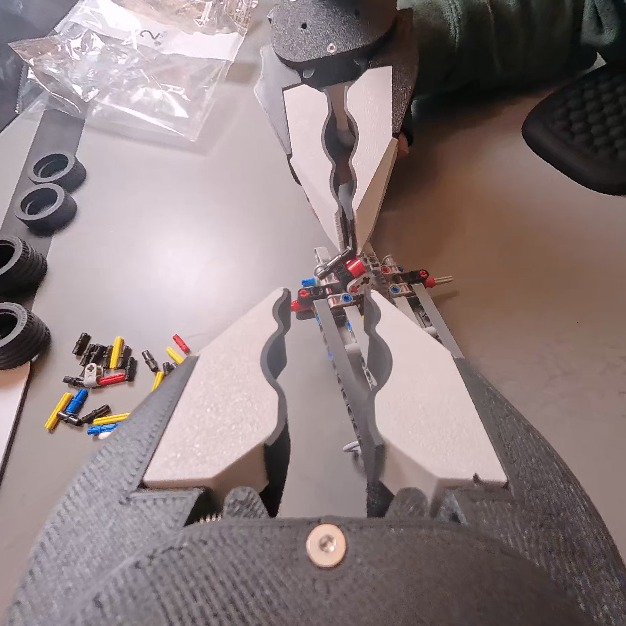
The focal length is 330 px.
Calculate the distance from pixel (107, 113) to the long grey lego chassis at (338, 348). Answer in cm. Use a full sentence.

As the crow flies, pixel (107, 113) to the long grey lego chassis at (338, 348) is 34.2 centimeters.

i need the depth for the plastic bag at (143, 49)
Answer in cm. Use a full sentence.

In camera coordinates, the plastic bag at (143, 49) has a depth of 36.1 centimeters.

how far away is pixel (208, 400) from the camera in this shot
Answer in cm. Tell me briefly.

The z-distance from the camera to pixel (208, 400) is 8.1 centimeters.

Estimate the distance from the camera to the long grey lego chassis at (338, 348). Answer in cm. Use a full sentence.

The long grey lego chassis at (338, 348) appears at a camera distance of 17.3 centimeters.

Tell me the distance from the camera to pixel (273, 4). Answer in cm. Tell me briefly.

In camera coordinates, pixel (273, 4) has a depth of 44.7 centimeters.

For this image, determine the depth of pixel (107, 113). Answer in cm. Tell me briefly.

The distance between the lens and pixel (107, 113) is 33.5 centimeters.

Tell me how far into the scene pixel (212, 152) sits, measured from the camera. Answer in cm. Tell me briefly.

The z-distance from the camera to pixel (212, 152) is 32.7 centimeters.

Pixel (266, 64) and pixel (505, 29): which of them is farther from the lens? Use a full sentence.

Comparing how far pixel (266, 64) and pixel (505, 29) are from the camera, the farther is pixel (505, 29).

